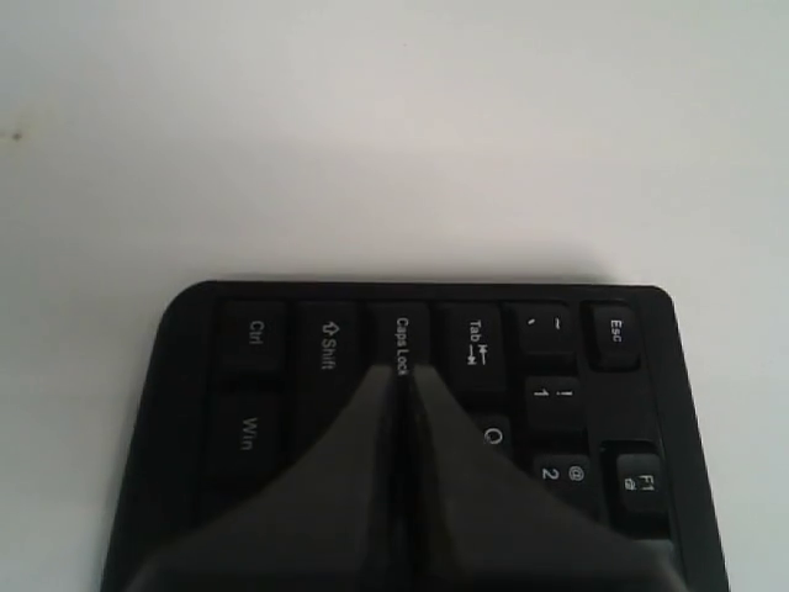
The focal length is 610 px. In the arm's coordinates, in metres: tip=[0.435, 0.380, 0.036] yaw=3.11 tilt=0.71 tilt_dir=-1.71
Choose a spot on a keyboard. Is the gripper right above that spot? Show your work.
Keyboard: at (568, 375)
Going straight down, the gripper lands at: (381, 454)
Error right in the picture ≈ 0.046 m
Error up in the picture ≈ 0.019 m
Picture right, in the arm's axes = (cos(yaw), sin(yaw)) = (cos(3.11), sin(3.11)) = (-1.000, 0.032)
Picture up, in the arm's axes = (-sin(yaw), cos(yaw)) = (-0.032, -1.000)
Move = error right * picture right + error up * picture up = 0.046 * (-1.000, 0.032) + 0.019 * (-0.032, -1.000) = (-0.047, -0.018) m
Target = tip + move = (0.435, 0.380) + (-0.047, -0.018) = (0.388, 0.362) m
Length of the move = sqrt((-0.047)^2 + (-0.018)^2) = 0.050 m
Lined up (within 0.02 m)? 0.050 >= 0.02, so no
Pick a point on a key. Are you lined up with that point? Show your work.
Key: at (250, 326)
Going straight down, the gripper lands at: (381, 454)
Error right in the picture ≈ -0.035 m
Error up in the picture ≈ 0.030 m
Picture right, in the arm's axes = (cos(yaw), sin(yaw)) = (cos(3.11), sin(3.11)) = (-1.000, 0.032)
Picture up, in the arm's axes = (-sin(yaw), cos(yaw)) = (-0.032, -1.000)
Move = error right * picture right + error up * picture up = -0.035 * (-1.000, 0.032) + 0.030 * (-0.032, -1.000) = (0.034, -0.031) m
Target = tip + move = (0.435, 0.380) + (0.034, -0.031) = (0.469, 0.349) m
Length of the move = sqrt(0.034^2 + (-0.031)^2) = 0.046 m
Lined up (within 0.02 m)? 0.046 >= 0.02, so no
